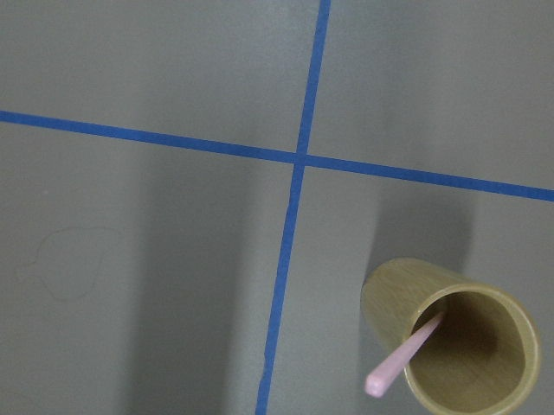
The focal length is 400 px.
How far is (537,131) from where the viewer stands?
1.162 ft

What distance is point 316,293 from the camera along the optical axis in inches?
14.17

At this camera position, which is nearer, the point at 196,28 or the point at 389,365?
the point at 389,365

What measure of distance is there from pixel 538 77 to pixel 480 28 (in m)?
0.068

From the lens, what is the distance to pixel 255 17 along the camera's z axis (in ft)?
1.194

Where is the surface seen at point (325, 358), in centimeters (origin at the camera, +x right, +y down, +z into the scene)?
(4.3, 13.7, 35.9)

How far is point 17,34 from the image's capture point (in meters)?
0.372

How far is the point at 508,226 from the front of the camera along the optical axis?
35.4cm

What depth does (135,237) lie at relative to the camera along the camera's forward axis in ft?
1.202

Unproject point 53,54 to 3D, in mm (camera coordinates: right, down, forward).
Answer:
(-209, -142, 370)

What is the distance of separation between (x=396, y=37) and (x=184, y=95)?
19.9 cm

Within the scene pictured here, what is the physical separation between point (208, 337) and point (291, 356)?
77 mm

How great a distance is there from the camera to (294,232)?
36.1cm

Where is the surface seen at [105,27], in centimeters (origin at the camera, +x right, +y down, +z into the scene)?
(-16.0, -16.6, 36.9)

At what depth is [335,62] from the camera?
1.185ft

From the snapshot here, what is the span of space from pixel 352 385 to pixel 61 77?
0.387 m

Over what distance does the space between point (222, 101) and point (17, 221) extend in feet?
0.723

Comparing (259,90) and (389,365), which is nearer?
(389,365)

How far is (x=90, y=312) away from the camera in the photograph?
1.205 ft

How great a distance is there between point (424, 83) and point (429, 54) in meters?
0.027
